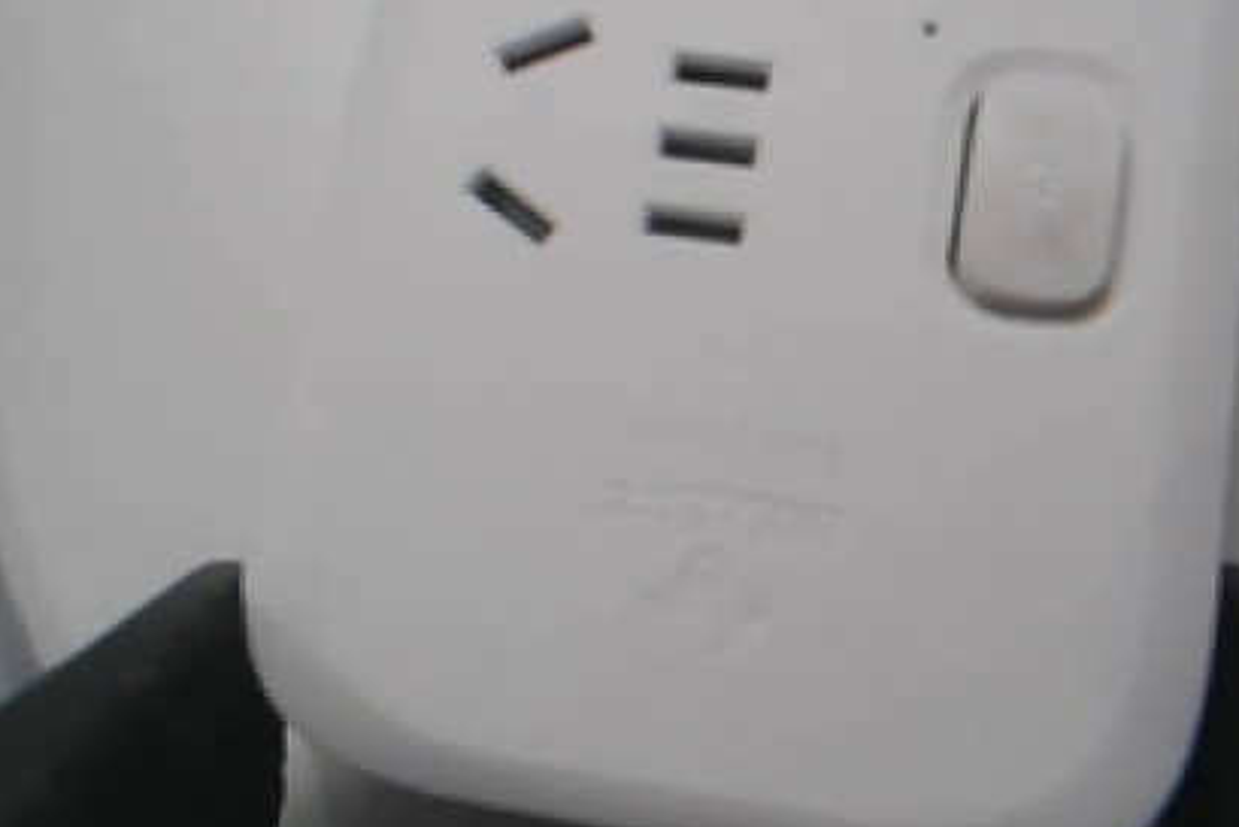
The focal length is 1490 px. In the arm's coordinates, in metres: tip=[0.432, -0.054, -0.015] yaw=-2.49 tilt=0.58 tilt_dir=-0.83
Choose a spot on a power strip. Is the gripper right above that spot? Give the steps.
Power strip: pixel (752, 434)
Where the gripper would land: (739, 736)
Offset right in the picture ≈ 0.002 m
Offset up in the picture ≈ 0.020 m
Picture right, in the arm's axes = (cos(yaw), sin(yaw)) = (cos(-2.49), sin(-2.49)) = (-0.795, -0.606)
Picture up, in the arm's axes = (-sin(yaw), cos(yaw)) = (0.606, -0.795)
Move = offset right × picture right + offset up × picture up = 0.002 × (-0.795, -0.606) + 0.020 × (0.606, -0.795) = (0.011, -0.017) m
New position = tip + move = (0.432, -0.054) + (0.011, -0.017) = (0.443, -0.071) m
Distance to move = √(0.011² + (-0.017)²) = 0.02025 m
Lined up (within 0.02 m)? 0.02025 ≥ 0.02, so no
